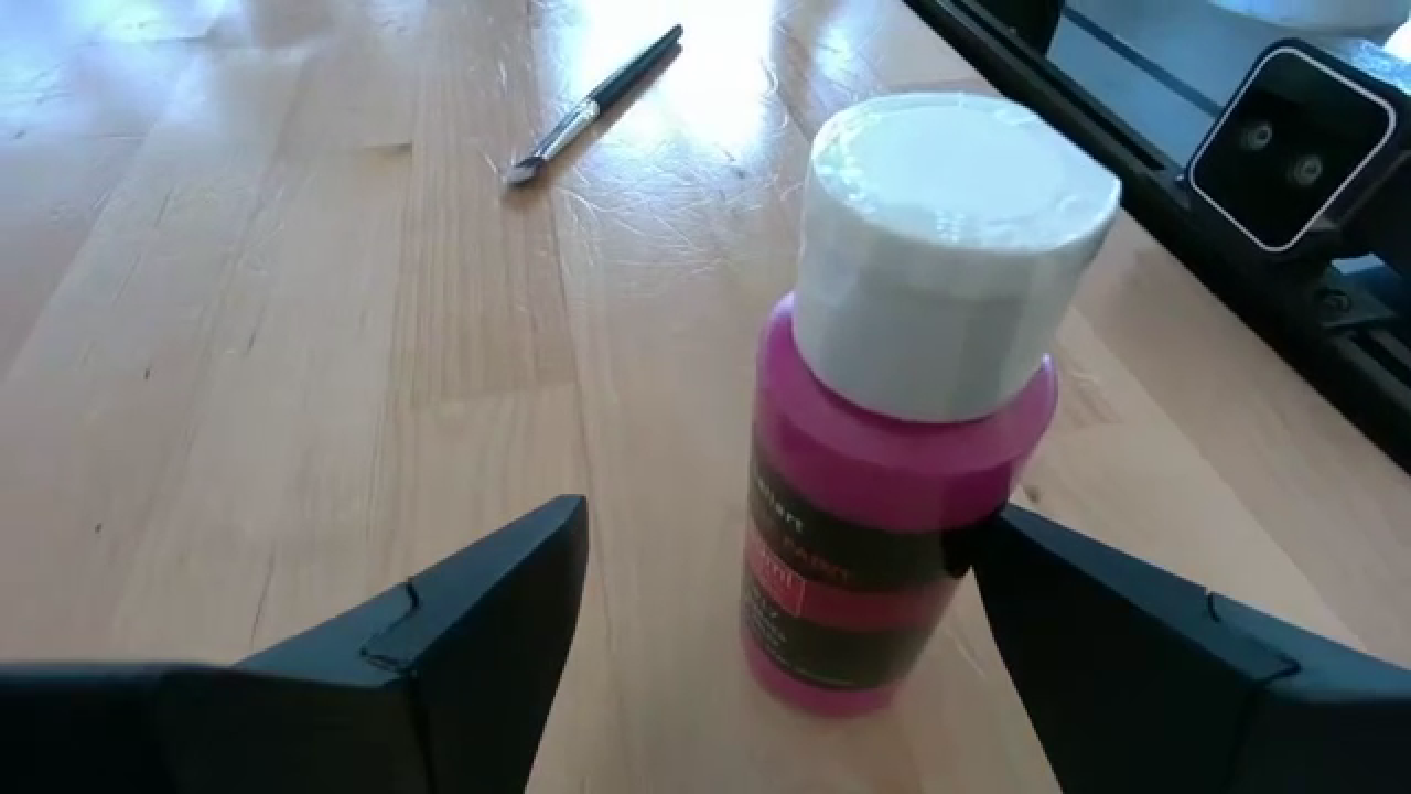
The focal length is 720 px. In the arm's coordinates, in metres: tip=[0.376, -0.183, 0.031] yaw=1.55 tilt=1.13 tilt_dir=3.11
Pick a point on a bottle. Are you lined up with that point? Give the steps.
Bottle: pixel (905, 398)
Spot straight below the gripper: (778, 528)
Error right in the picture ~ 0.007 m
Error up in the picture ~ -0.014 m, after correcting for the viewing angle (in raw pixels, the point is above the landing spot)
Picture right, in the arm's axes = (cos(yaw), sin(yaw)) = (cos(1.55), sin(1.55)) = (0.021, 1.000)
Picture up, in the arm's axes = (-sin(yaw), cos(yaw)) = (-1.000, 0.021)
Move = error right * picture right + error up * picture up = 0.007 * (0.021, 1.000) + (-0.014) * (-1.000, 0.021) = (0.014, 0.007) m
Goal = tip + move = (0.376, -0.183) + (0.014, 0.007) = (0.390, -0.176) m
Length of the move = sqrt(0.014**2 + 0.007**2) = 0.016 m
Lined up (within 0.02 m)? 0.016 < 0.02, so yes
